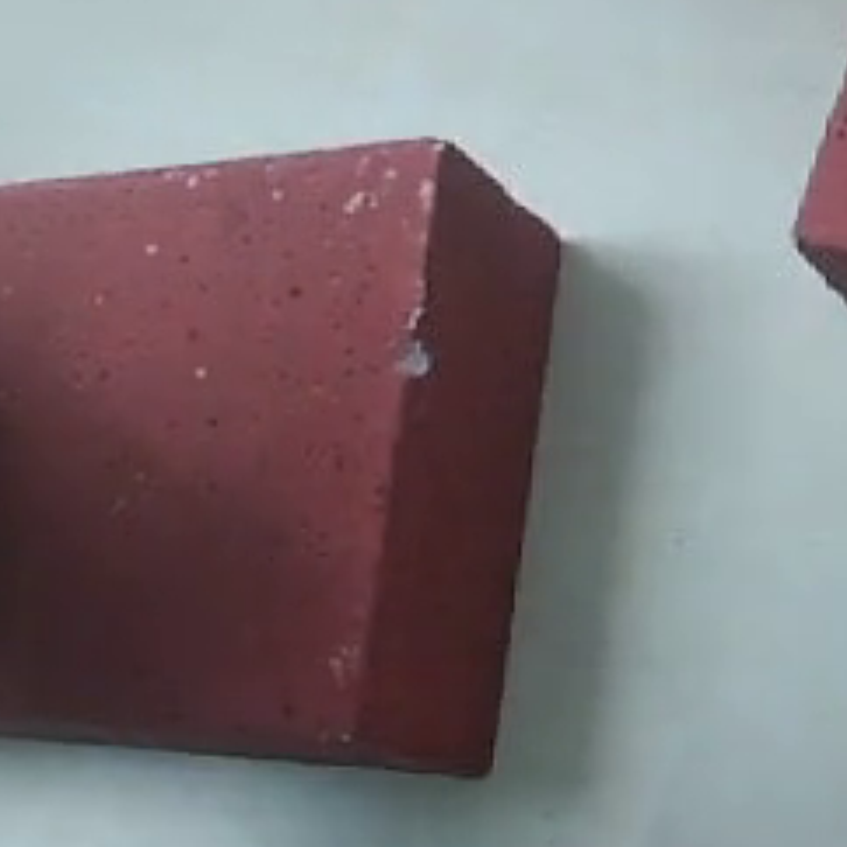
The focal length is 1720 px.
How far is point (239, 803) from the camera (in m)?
0.382
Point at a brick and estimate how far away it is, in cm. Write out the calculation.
Pixel: (215, 523)
Edge pixels: (72, 736), (119, 178)
Apparent size = √((119 - 72)² + (736 - 178)²) = 560 px
True size ≈ 11.4 cm
Depth = focal length · true size / apparent size = 1720 · 11.4 / 560 = 35.0 cm
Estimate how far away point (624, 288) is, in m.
0.361
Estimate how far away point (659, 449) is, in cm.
34.9
